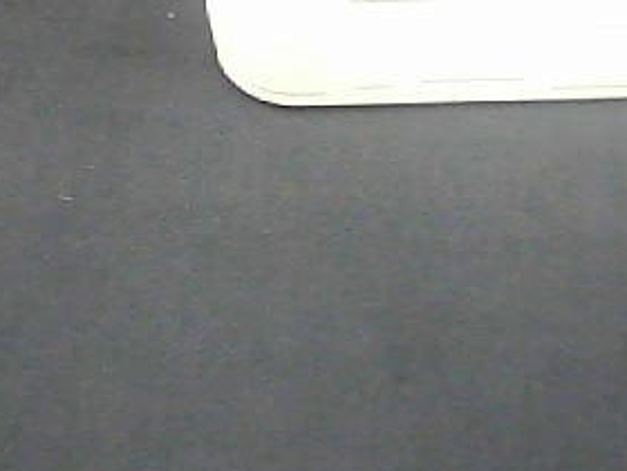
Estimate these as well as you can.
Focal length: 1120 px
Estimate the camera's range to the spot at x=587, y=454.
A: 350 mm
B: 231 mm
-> A
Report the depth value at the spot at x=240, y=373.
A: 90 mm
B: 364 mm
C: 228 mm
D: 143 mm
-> B
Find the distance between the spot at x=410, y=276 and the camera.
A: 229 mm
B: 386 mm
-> B
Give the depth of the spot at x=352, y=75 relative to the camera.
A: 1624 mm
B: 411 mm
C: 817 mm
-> B
